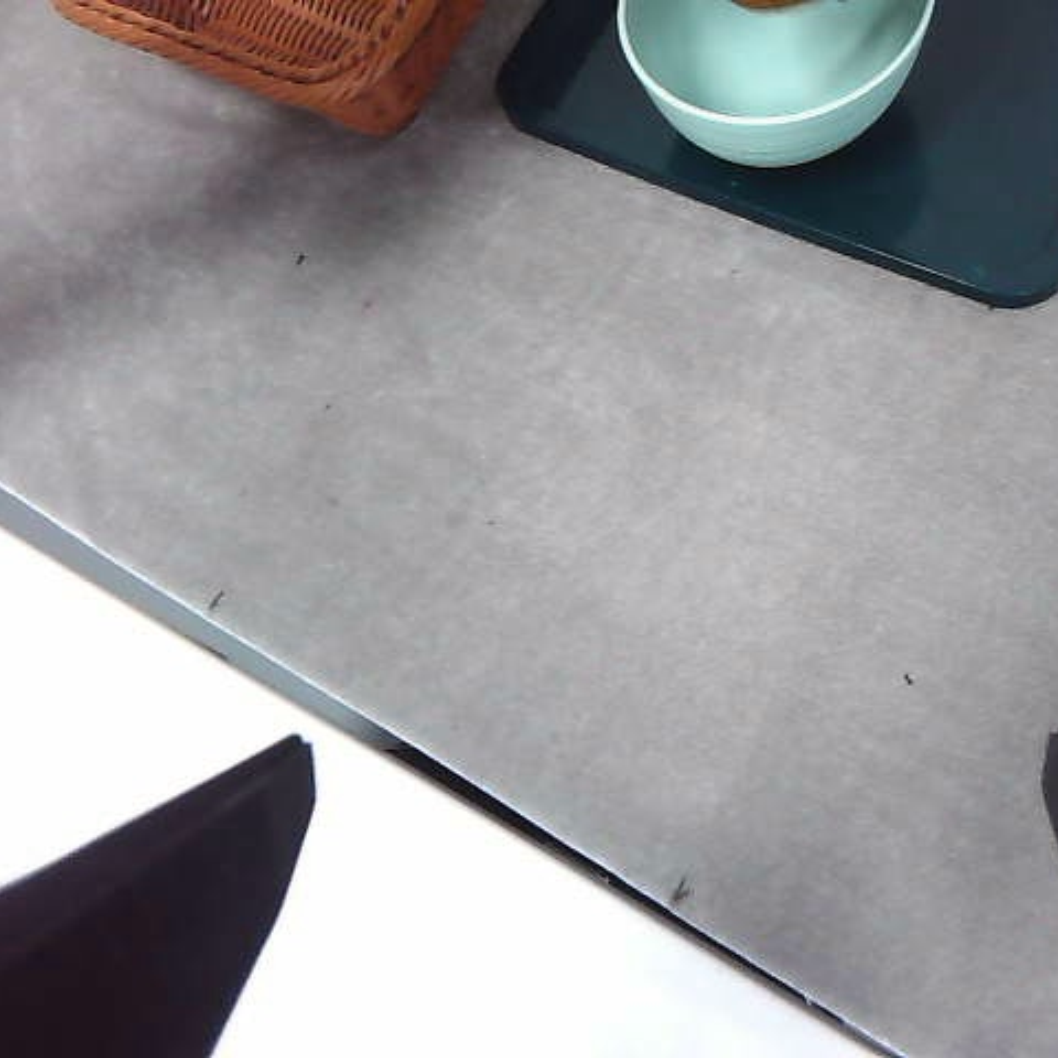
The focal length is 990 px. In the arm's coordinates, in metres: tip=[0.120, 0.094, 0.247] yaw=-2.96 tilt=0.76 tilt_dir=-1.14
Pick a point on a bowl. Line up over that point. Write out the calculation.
Bowl: pixel (781, 87)
Where the gripper would land: (828, 856)
Gap right in the picture ≈ -0.006 m
Gap up in the picture ≈ 0.312 m
Picture right, in the arm's axes = (cos(yaw), sin(yaw)) = (cos(-2.96), sin(-2.96)) = (-0.984, -0.181)
Picture up, in the arm's axes = (-sin(yaw), cos(yaw)) = (0.181, -0.984)
Move = gap right × picture right + gap up × picture up = -0.006 × (-0.984, -0.181) + 0.312 × (0.181, -0.984) = (0.062, -0.306) m
Target = tip + move = (0.120, 0.094) + (0.062, -0.306) = (0.182, -0.212) m
Distance to move = √(0.062² + (-0.306)²) = 0.312 m
Lined up already (within 0.02 m)? 0.312 ≥ 0.02, so no
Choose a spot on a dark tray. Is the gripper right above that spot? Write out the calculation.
Dark tray: pixel (977, 192)
Where the gripper would land: (828, 856)
Gap right in the picture ≈ 0.070 m
Gap up in the picture ≈ 0.253 m
Picture right, in the arm's axes = (cos(yaw), sin(yaw)) = (cos(-2.96), sin(-2.96)) = (-0.984, -0.181)
Picture up, in the arm's axes = (-sin(yaw), cos(yaw)) = (0.181, -0.984)
Move = gap right × picture right + gap up × picture up = 0.070 × (-0.984, -0.181) + 0.253 × (0.181, -0.984) = (-0.023, -0.262) m
Target = tip + move = (0.120, 0.094) + (-0.023, -0.262) = (0.097, -0.168) m
Distance to move = √((-0.023)² + (-0.262)²) = 0.263 m
Lined up (within 0.02 m)? 0.263 ≥ 0.02, so no
